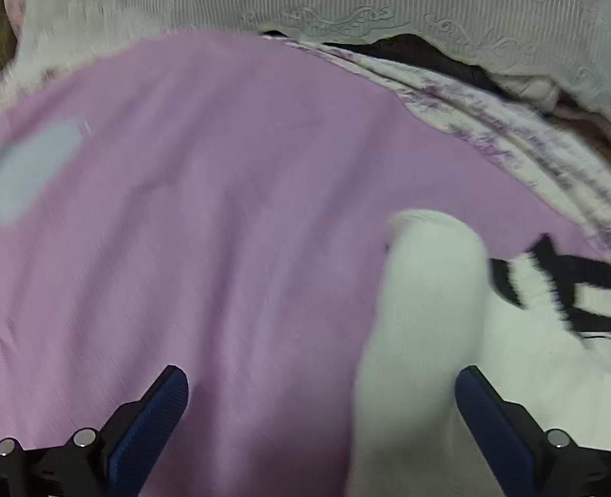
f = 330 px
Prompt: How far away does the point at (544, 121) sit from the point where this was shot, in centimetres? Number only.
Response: 35.5

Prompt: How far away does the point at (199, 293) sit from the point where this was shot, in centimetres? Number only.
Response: 14.6

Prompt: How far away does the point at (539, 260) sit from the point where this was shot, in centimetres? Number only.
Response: 16.7

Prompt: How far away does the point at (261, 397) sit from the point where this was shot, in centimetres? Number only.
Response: 11.8

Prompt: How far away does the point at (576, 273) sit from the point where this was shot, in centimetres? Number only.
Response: 17.1

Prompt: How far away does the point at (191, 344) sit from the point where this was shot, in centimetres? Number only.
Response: 13.0

